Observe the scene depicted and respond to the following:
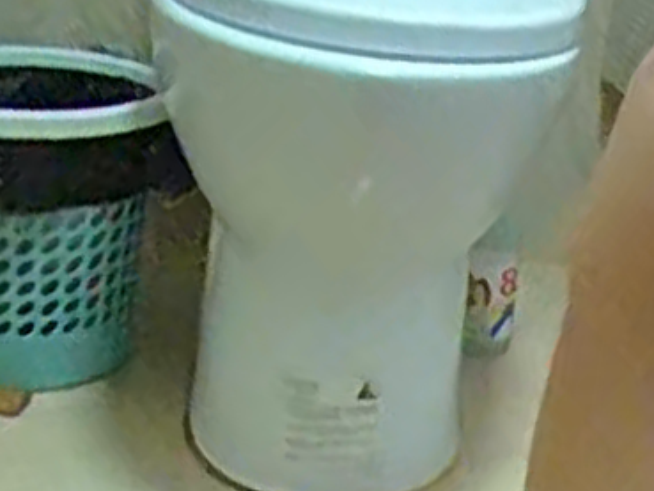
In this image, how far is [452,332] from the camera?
1073 millimetres

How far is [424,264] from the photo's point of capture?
39.99 inches

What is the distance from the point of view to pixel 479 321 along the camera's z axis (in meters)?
1.253

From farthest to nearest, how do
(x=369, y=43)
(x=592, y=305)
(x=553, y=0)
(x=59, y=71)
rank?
(x=59, y=71)
(x=553, y=0)
(x=369, y=43)
(x=592, y=305)

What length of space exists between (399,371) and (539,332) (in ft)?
1.063

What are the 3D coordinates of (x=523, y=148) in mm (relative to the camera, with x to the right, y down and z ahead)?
(166, -82, 1053)

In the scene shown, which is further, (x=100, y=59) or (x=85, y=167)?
(x=100, y=59)

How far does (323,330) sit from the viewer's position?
96.2 centimetres

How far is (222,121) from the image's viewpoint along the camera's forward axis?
91.2cm

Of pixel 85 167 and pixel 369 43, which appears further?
pixel 85 167

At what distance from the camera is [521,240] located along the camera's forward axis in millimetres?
1274

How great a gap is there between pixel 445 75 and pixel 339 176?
0.110 meters

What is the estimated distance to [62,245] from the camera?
43.68 inches

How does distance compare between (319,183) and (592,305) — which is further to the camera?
(319,183)

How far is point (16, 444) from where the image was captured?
1062mm

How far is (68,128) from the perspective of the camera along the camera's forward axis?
106.2 centimetres

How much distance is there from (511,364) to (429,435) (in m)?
0.258

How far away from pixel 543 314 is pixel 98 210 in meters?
0.476

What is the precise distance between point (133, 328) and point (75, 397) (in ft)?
0.280

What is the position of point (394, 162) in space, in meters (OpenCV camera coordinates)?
(0.051, -0.063, 0.948)

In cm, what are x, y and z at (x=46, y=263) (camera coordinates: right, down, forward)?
(-24.1, 1.5, 111.0)

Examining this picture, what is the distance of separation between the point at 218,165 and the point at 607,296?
20.38 inches

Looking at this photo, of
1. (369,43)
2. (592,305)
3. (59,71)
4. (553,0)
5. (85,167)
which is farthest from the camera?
(59,71)
